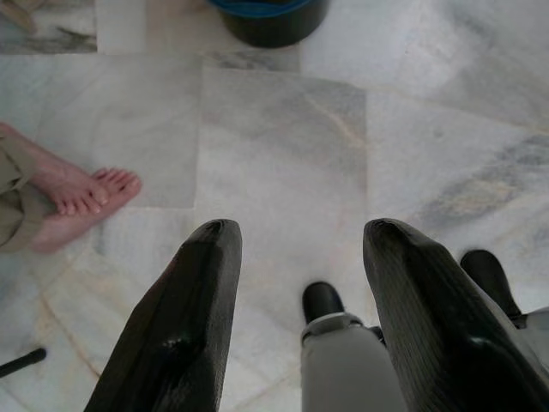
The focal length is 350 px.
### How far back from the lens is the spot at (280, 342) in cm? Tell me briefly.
Looks like 63.5 centimeters.

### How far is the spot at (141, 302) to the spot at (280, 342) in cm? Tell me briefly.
That's roughly 61.4 centimeters.

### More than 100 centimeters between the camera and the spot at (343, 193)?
no

